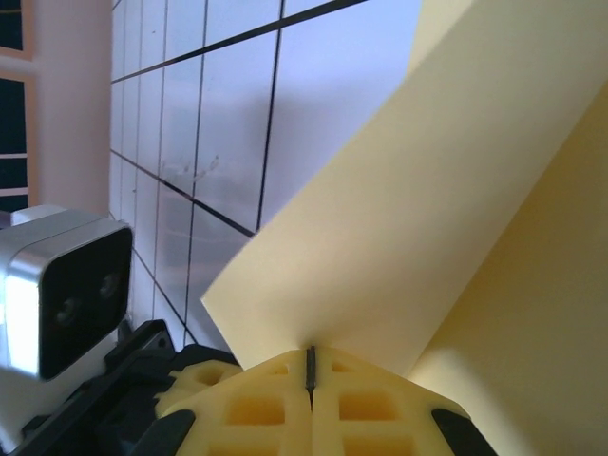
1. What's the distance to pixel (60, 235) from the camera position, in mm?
roughly 112 millimeters
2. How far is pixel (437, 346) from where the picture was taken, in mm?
roughly 104 millimeters
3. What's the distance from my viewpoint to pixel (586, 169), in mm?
roughly 75 millimeters
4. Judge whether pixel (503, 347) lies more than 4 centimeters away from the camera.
yes
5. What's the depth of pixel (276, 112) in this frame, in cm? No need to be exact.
roughly 17 centimeters
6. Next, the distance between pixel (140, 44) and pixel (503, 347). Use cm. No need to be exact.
roughly 45 centimeters
